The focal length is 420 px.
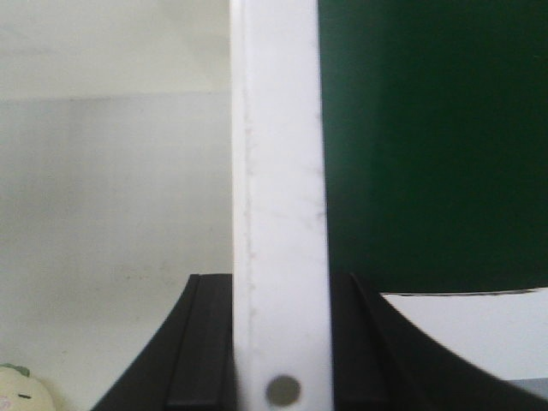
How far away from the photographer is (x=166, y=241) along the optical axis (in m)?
0.303

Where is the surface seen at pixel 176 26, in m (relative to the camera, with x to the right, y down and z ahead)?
(-0.054, -0.092, 0.237)

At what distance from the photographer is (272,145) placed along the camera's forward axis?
0.086 metres

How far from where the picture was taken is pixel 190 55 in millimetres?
277

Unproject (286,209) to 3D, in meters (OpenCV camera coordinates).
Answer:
(0.002, 0.003, 0.084)

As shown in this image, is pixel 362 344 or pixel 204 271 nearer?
pixel 362 344

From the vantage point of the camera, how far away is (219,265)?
338 millimetres

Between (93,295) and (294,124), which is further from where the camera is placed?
(93,295)

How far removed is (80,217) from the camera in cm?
31.6

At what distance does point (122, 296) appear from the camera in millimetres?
311

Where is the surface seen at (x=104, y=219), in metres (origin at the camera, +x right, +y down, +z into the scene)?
(-0.123, 0.020, 0.309)

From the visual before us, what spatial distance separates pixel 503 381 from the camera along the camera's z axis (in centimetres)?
7.0

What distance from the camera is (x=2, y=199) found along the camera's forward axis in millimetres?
307

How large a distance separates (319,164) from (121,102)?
293mm

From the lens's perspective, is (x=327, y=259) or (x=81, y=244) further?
(x=81, y=244)

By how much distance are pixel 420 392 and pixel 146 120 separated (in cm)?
30.2

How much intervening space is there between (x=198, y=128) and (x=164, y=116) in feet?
0.091

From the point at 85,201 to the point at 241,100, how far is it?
268 mm

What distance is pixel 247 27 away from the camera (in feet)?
0.287

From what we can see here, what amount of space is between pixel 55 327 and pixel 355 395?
0.284m

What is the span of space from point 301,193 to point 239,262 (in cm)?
1.8
